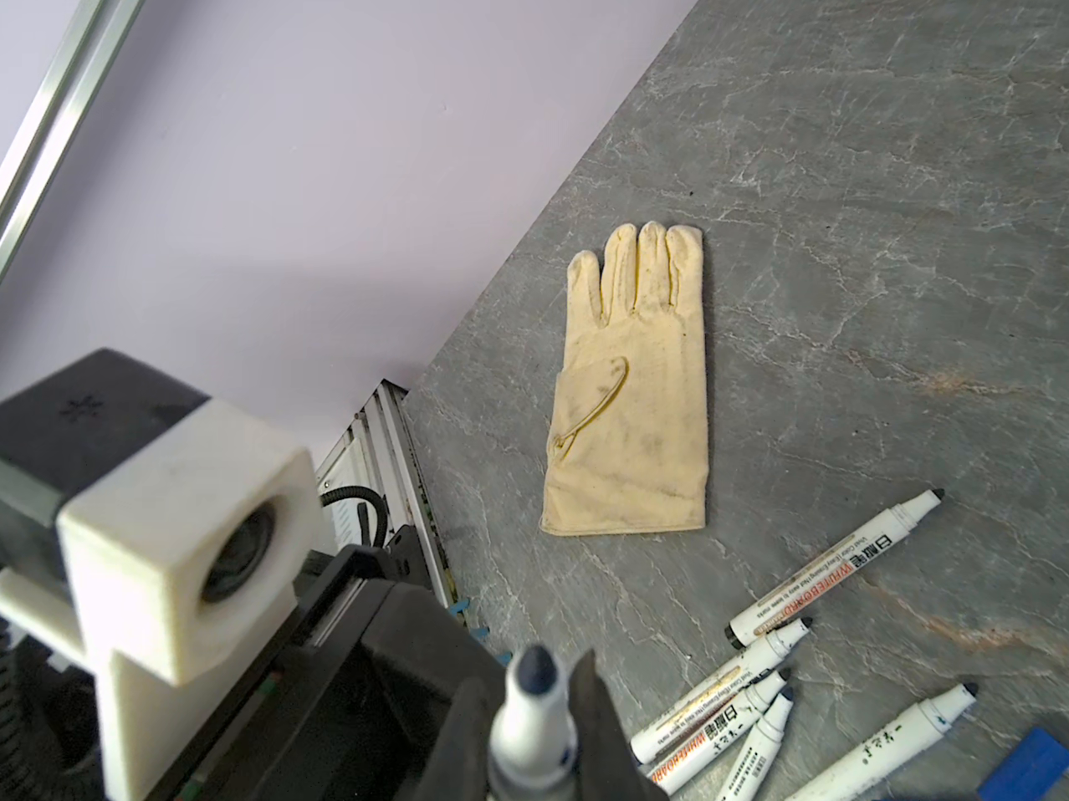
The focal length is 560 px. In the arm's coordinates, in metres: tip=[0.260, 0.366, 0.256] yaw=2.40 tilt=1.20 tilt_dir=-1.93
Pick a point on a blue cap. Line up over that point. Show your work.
Blue cap: at (1038, 761)
Going straight down, the gripper lands at: (896, 749)
Gap right in the image ≈ 0.045 m
Gap up in the image ≈ -0.005 m
Image right, in the arm's axes = (cos(yaw), sin(yaw)) = (cos(2.40), sin(2.40)) = (-0.737, 0.675)
Image up, in the arm's axes = (-sin(yaw), cos(yaw)) = (-0.675, -0.737)
Move = gap right * image right + gap up * image up = 0.045 * (-0.737, 0.675) + (-0.005) * (-0.675, -0.737) = (-0.030, 0.034) m
Goal = tip + move = (0.260, 0.366) + (-0.030, 0.034) = (0.230, 0.400) m
Length of the move = sqrt((-0.030)^2 + 0.034^2) = 0.045 m
Lined up to begin with (within 0.02 m)? 0.045 >= 0.02, so no
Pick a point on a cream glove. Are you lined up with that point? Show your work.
Cream glove: at (626, 479)
Going straight down, the gripper lands at: (896, 749)
Gap right in the image ≈ -0.120 m
Gap up in the image ≈ 0.155 m
Image right, in the arm's axes = (cos(yaw), sin(yaw)) = (cos(2.40), sin(2.40)) = (-0.737, 0.675)
Image up, in the arm's axes = (-sin(yaw), cos(yaw)) = (-0.675, -0.737)
Move = gap right * image right + gap up * image up = -0.120 * (-0.737, 0.675) + 0.155 * (-0.675, -0.737) = (-0.016, -0.195) m
Goal = tip + move = (0.260, 0.366) + (-0.016, -0.195) = (0.244, 0.171) m
Length of the move = sqrt((-0.016)^2 + (-0.195)^2) = 0.196 m
Lined up (within 0.02 m)? 0.196 >= 0.02, so no
